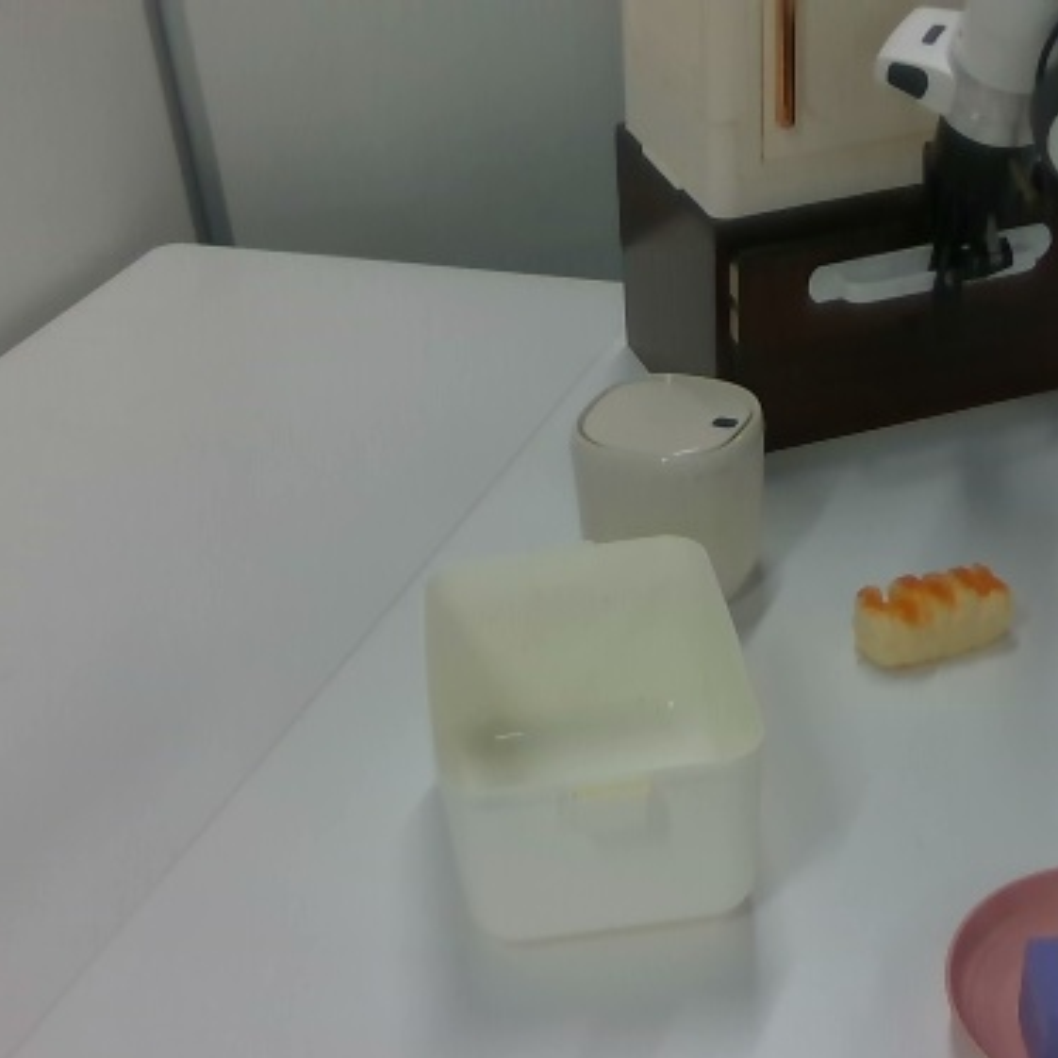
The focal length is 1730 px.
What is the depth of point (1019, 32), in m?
1.103
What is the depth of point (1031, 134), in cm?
117.8
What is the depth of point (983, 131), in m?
1.178
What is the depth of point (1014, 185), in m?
1.230
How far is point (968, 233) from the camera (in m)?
1.277
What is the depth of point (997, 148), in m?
1.202
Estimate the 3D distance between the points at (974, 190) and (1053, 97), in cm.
18.4
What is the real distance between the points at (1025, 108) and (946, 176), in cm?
9.3
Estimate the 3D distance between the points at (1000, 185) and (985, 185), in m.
0.010
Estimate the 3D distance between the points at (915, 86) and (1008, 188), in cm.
10.1
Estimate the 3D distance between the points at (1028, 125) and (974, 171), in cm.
5.6
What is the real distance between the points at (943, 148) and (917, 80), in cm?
5.8
